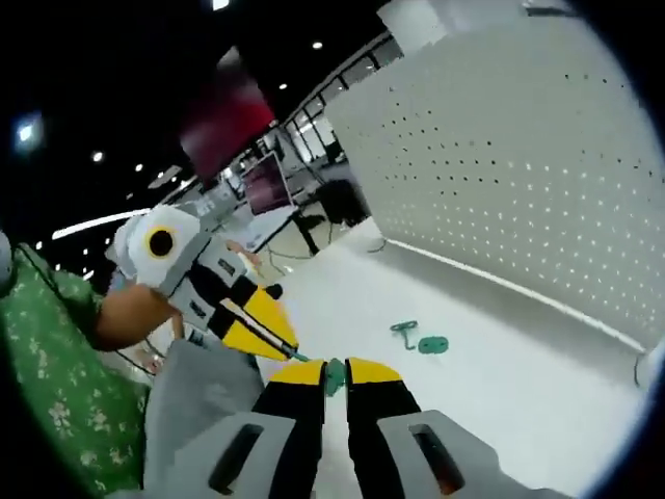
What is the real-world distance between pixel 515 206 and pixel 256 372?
20.28 inches

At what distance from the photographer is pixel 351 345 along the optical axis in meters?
0.350

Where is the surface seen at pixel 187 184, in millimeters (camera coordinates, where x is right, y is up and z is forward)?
(-3908, 1914, 4604)

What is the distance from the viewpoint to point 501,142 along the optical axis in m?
0.178

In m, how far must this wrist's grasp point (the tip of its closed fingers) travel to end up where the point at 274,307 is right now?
0.062

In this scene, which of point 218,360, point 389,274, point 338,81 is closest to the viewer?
point 218,360

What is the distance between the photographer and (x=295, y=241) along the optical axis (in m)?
3.129

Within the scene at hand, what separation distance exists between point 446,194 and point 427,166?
54 mm

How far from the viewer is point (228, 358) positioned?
0.349 metres

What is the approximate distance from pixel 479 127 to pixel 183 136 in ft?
3.664

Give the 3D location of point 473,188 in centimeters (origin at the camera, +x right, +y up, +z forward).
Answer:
(19.7, 9.8, 26.0)

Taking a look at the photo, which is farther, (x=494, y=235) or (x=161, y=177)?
(x=161, y=177)

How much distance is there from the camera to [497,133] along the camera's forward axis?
0.574ft

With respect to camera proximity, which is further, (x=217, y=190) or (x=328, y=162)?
(x=217, y=190)

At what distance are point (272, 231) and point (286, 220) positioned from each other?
0.216 ft

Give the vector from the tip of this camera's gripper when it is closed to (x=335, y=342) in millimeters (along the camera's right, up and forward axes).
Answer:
(-13, -96, 242)

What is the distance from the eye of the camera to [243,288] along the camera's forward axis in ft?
0.524

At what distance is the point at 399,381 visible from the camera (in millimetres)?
80

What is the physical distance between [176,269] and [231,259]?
5.7 cm

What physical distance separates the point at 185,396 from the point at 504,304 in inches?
19.92

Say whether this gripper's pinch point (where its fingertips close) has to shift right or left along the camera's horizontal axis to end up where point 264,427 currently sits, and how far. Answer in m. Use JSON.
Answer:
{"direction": "left", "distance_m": 0.032}

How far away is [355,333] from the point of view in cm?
37.0

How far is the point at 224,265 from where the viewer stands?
0.172 metres

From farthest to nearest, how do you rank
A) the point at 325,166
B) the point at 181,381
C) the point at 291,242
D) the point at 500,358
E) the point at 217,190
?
the point at 217,190, the point at 291,242, the point at 325,166, the point at 181,381, the point at 500,358

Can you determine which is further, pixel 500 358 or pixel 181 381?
pixel 181 381

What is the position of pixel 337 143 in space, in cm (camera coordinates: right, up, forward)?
(1.7, 148.6, 262.0)

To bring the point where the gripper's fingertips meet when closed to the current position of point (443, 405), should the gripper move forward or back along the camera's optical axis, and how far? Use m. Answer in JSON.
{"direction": "forward", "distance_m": 0.074}
